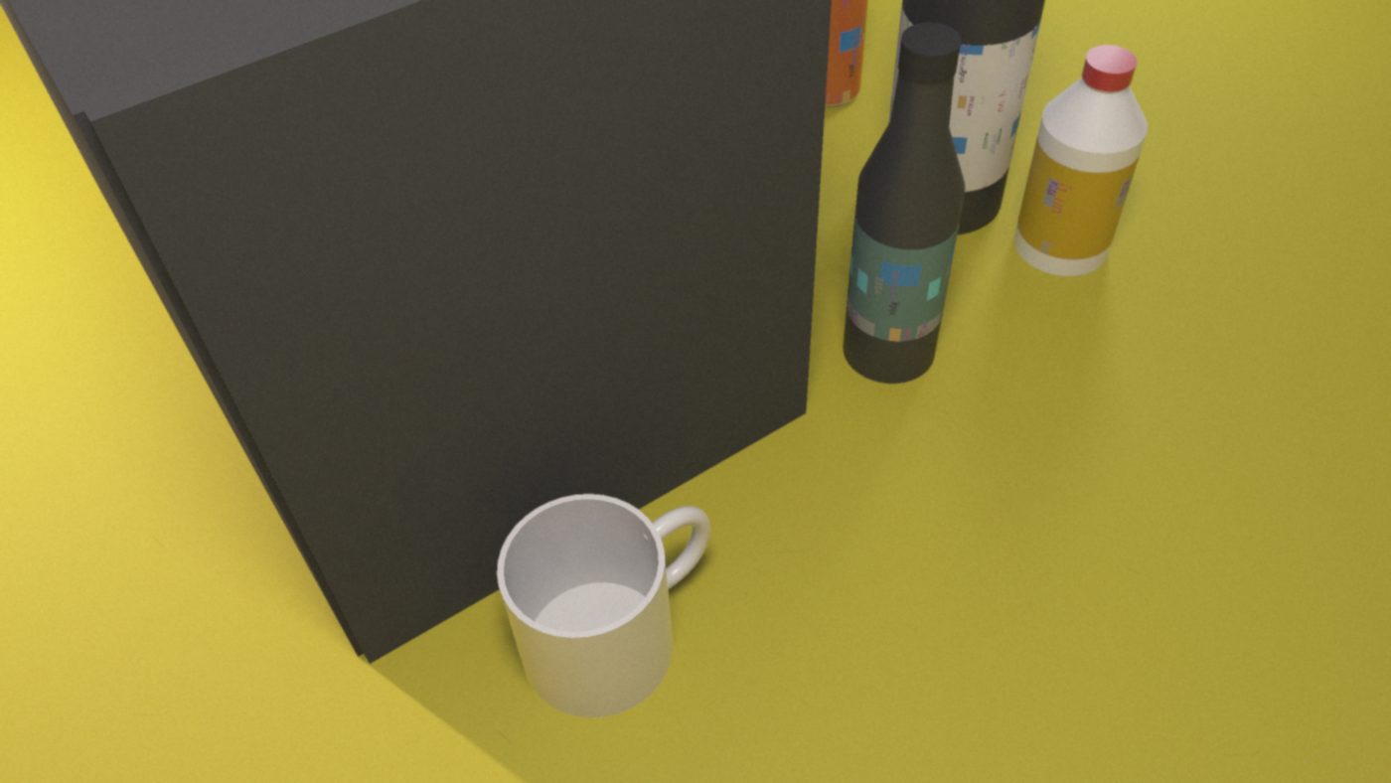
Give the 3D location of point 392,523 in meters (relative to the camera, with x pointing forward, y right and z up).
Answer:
(0.567, -0.146, -0.064)

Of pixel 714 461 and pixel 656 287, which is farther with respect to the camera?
pixel 714 461

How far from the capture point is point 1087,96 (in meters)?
0.721

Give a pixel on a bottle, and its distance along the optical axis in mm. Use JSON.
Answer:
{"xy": [906, 218], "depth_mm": 643}

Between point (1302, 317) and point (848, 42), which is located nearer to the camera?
point (1302, 317)

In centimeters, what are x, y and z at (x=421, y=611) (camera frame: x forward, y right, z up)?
(62.7, -14.7, -11.8)

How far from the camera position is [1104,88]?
0.712 m

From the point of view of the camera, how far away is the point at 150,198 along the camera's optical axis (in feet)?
1.276

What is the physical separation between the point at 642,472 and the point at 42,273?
1.606 ft

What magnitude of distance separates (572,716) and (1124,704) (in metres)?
0.284

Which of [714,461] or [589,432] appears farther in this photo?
[714,461]

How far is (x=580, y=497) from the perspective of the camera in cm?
59.4

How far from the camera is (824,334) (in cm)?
77.7

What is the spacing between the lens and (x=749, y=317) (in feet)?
2.074

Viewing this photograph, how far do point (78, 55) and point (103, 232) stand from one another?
53.6 centimetres

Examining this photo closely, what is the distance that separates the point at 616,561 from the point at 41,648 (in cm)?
32.0

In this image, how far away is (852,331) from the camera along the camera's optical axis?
73.4cm

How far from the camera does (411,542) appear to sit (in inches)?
23.02
